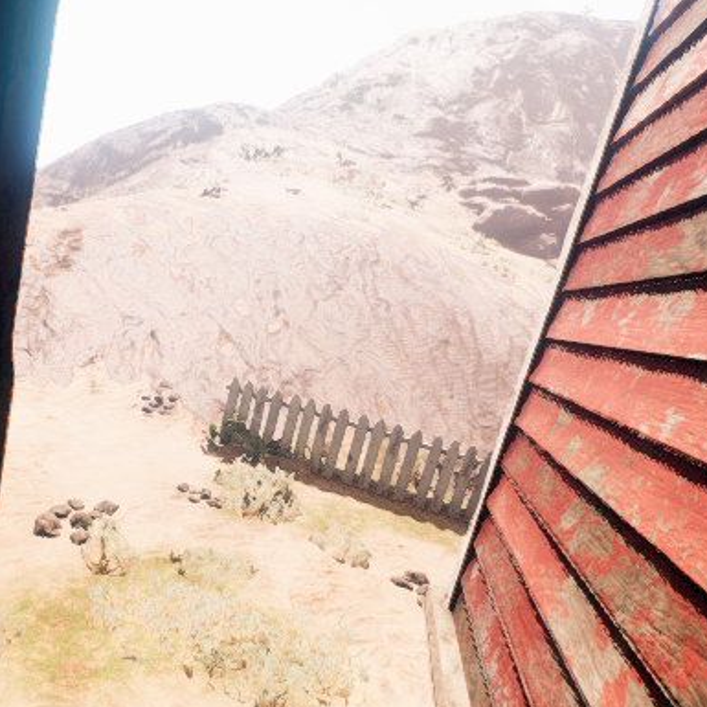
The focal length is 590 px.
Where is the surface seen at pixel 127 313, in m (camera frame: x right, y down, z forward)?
(-4.14, -0.73, 10.36)

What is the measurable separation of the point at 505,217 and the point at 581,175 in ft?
47.1

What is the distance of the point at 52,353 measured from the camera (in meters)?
9.07

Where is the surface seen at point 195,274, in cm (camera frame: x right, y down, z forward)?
(-329, -160, 1197)

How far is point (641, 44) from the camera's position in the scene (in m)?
2.89

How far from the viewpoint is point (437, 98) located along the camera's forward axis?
1387 inches

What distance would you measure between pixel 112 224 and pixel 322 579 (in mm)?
10279

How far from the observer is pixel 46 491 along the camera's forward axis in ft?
17.2

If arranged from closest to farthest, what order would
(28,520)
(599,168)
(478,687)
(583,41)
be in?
1. (478,687)
2. (599,168)
3. (28,520)
4. (583,41)

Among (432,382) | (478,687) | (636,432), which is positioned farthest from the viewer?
(432,382)

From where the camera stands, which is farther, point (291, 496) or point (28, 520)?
point (291, 496)

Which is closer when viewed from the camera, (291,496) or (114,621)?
(114,621)

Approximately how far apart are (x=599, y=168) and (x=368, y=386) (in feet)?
27.0

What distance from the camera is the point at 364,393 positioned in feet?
35.5

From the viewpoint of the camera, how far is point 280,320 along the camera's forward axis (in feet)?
38.2

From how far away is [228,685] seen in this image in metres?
3.37

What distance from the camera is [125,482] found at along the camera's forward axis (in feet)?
20.0

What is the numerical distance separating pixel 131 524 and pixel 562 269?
418cm

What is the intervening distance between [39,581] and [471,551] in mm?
3017

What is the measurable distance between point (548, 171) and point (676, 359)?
32.6 meters

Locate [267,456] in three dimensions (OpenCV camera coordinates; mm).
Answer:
(-1227, 1444, 8004)

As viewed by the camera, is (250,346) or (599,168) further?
(250,346)

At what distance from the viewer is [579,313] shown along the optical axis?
102 inches
